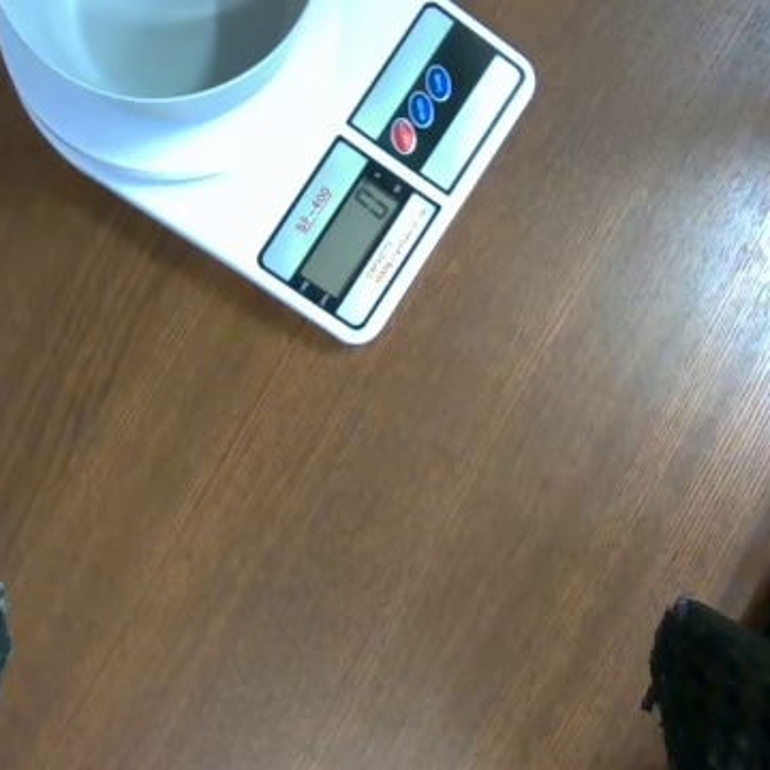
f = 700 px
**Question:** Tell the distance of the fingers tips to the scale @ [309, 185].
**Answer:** 24.2 cm.

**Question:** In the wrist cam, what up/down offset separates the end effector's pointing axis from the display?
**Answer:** 0.8 cm up.

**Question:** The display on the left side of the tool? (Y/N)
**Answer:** N.

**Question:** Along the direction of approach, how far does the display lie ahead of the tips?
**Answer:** 24.1 cm.

